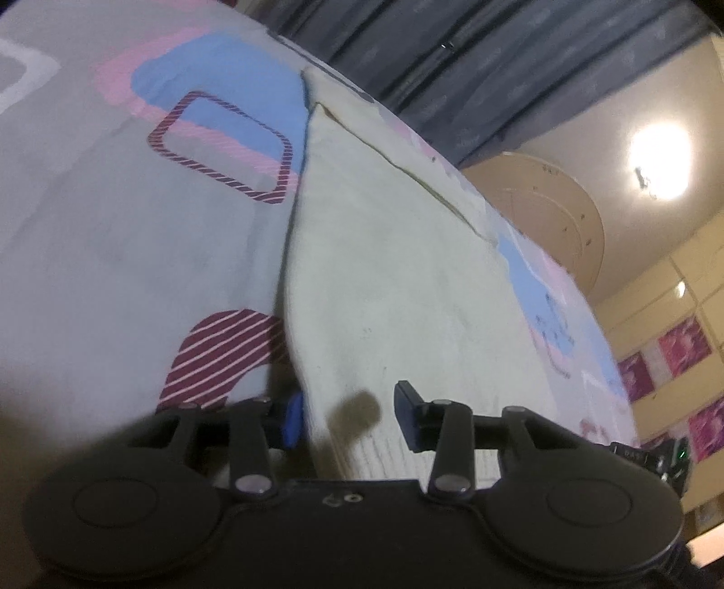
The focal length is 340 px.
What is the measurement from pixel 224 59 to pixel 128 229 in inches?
10.09

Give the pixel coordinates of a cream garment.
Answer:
(388, 281)

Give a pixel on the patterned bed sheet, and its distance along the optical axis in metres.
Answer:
[113,236], 0.120 metres

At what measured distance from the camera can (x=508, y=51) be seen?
101.0 cm

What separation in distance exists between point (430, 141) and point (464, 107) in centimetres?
22.9

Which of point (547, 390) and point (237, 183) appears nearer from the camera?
point (237, 183)

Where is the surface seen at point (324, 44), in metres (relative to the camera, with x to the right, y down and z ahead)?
(-0.111, -1.039, 1.027)

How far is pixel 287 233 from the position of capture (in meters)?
0.20

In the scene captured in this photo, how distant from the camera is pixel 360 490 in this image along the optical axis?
61 millimetres

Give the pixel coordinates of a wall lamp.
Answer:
[660, 163]

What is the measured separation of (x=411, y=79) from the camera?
1182 mm

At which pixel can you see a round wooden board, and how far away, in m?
(551, 213), 1.708 m

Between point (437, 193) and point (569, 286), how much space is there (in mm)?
714

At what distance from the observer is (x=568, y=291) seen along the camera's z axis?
826mm

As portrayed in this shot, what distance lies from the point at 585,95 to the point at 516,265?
1331mm

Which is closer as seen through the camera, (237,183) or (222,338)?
(222,338)

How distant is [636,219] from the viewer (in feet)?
5.56

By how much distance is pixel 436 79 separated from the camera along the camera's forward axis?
1.16 metres

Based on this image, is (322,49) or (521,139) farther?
(521,139)

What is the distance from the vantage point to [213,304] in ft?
0.47

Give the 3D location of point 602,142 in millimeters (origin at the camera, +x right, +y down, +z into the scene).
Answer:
(1394, -923, 1320)
